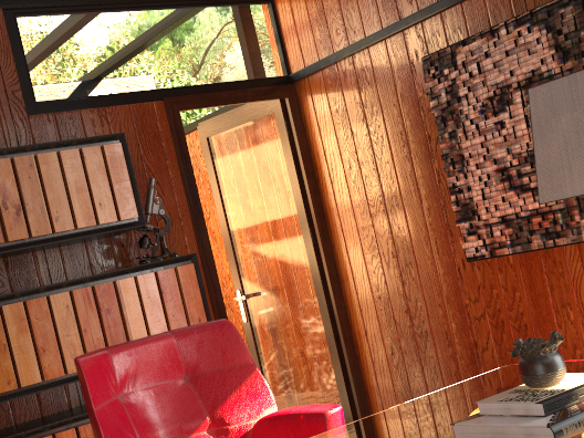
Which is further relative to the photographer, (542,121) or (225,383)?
(225,383)

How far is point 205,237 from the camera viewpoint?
14.8 ft

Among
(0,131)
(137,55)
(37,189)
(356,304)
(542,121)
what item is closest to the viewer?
(542,121)

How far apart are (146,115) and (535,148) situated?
8.01 ft

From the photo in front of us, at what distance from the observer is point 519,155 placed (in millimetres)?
3778

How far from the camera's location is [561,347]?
3837 mm

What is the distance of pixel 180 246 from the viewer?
443cm

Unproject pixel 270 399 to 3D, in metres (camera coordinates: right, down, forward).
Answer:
(-0.07, 0.57, 3.07)

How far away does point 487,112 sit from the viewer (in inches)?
152

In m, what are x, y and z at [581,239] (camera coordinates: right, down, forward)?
(1.06, 0.08, 3.60)

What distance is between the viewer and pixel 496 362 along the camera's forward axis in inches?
163

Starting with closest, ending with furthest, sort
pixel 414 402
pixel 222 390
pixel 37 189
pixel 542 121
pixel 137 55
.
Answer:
pixel 542 121 < pixel 414 402 < pixel 222 390 < pixel 37 189 < pixel 137 55

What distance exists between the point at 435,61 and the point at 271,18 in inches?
46.6

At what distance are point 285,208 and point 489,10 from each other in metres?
1.60

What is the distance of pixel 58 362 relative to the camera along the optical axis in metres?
3.69

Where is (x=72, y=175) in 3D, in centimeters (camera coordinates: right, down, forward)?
(-86, -17, 385)

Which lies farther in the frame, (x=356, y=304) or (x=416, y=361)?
(x=356, y=304)

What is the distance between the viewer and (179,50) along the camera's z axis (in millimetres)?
4621

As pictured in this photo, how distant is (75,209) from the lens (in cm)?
383

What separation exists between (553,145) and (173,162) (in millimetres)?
2459

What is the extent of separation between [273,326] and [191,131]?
4.30 feet

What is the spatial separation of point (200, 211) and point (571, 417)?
2793 mm

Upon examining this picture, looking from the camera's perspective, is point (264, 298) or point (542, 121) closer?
point (542, 121)
